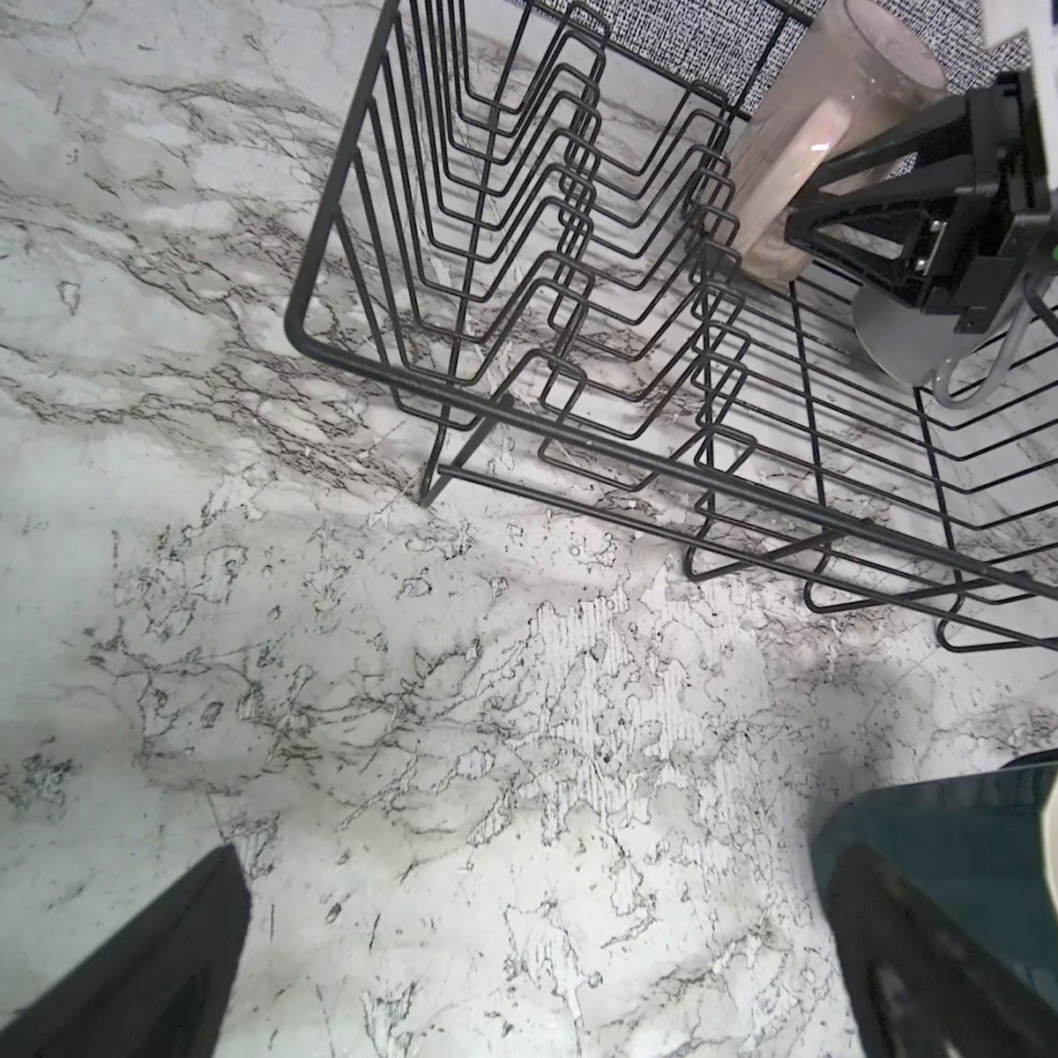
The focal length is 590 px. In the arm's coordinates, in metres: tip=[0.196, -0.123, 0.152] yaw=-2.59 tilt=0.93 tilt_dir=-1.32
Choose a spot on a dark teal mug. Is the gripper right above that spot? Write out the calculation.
Dark teal mug: at (1040, 850)
Where the gripper would land: (379, 847)
Error right in the image ≈ 0.197 m
Error up in the image ≈ -0.001 m
Image right, in the arm's axes = (cos(yaw), sin(yaw)) = (cos(-2.59), sin(-2.59)) = (-0.852, -0.524)
Image up, in the arm's axes = (-sin(yaw), cos(yaw)) = (0.524, -0.852)
Move = error right × image right + error up × image up = 0.197 × (-0.852, -0.524) + (-0.001) × (0.524, -0.852) = (-0.168, -0.102) m
Goal = tip + move = (0.196, -0.123) + (-0.168, -0.102) = (0.028, -0.225) m
Distance to move = √((-0.168)² + (-0.102)²) = 0.197 m
Lined up (within 0.02 m)? 0.197 ≥ 0.02, so no
